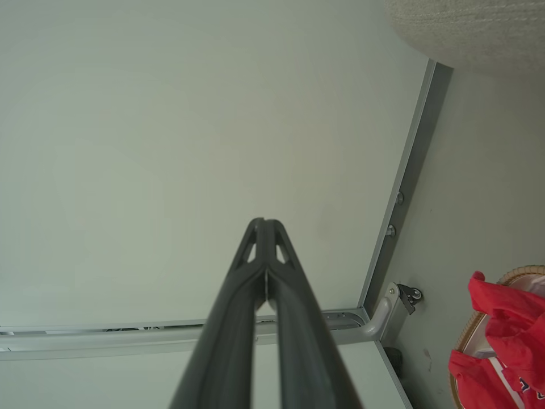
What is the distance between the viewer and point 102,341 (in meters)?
0.758

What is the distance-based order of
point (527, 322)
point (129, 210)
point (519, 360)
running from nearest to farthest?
point (519, 360), point (527, 322), point (129, 210)

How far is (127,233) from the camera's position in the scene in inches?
26.99

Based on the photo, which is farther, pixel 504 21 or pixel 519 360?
pixel 519 360

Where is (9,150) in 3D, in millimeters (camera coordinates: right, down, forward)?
(-556, -115, 540)

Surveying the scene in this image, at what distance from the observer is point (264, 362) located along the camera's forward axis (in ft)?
2.431

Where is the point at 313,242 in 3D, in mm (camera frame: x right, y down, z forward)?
(116, 108, 796)

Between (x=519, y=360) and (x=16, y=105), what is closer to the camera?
(x=519, y=360)

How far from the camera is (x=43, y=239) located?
0.655m

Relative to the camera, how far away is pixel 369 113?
633 millimetres

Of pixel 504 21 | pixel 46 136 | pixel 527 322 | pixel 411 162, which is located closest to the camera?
pixel 504 21

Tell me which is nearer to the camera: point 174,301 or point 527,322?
point 527,322

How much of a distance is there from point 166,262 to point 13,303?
475 mm

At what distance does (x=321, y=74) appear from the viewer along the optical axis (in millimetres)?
579

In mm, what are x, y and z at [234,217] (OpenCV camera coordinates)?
(-100, 34, 717)

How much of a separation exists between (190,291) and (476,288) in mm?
692

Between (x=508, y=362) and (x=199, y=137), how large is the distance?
0.602 m

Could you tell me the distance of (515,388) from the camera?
1.162 ft

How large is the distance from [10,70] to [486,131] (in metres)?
0.920

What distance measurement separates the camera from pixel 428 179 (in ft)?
2.363

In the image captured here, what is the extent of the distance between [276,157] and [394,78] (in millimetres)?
301

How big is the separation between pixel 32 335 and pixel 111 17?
908 millimetres

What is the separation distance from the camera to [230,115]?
1.947ft
